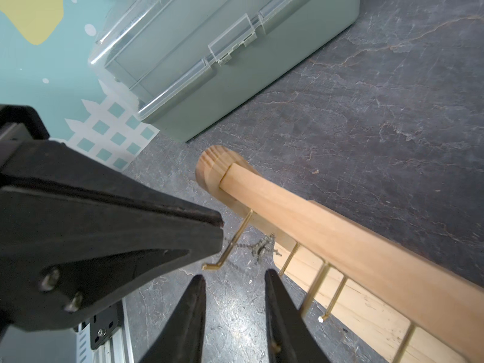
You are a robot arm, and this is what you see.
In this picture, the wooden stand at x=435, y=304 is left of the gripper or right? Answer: right
